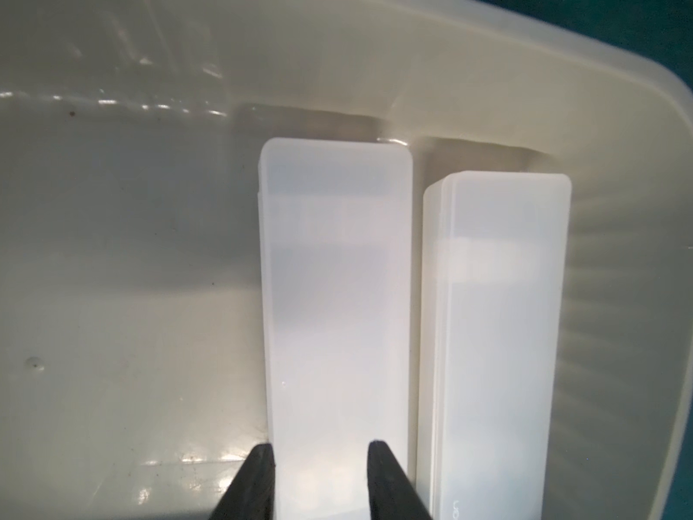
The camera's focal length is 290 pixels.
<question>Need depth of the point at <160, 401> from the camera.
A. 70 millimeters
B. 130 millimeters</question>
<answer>B</answer>
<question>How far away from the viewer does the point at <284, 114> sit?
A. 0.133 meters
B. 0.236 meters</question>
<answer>A</answer>
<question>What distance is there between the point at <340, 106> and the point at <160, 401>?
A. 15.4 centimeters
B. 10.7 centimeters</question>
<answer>A</answer>
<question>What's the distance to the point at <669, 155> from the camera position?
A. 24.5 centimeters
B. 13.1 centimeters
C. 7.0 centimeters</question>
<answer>B</answer>
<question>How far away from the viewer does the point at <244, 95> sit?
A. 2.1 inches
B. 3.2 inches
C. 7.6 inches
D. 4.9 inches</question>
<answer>D</answer>
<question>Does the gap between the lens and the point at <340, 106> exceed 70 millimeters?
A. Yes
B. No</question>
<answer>A</answer>
